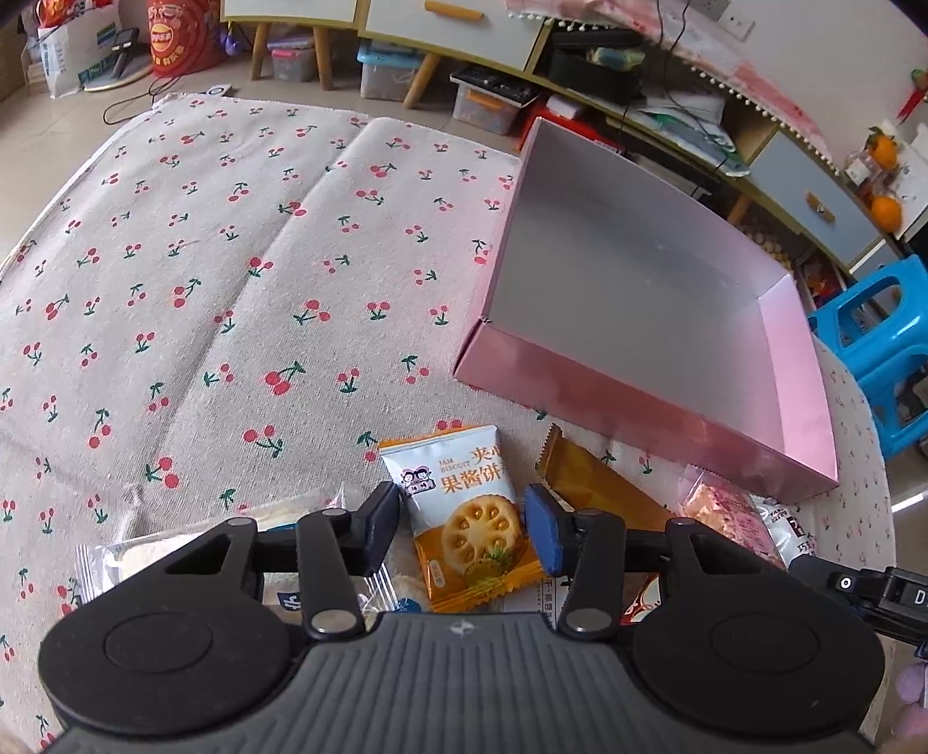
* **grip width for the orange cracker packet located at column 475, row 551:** 3.9 cm
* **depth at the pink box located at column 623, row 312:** 24.5 cm
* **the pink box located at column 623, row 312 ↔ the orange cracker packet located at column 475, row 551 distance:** 17.5 cm
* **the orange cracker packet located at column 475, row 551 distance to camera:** 14.0 cm
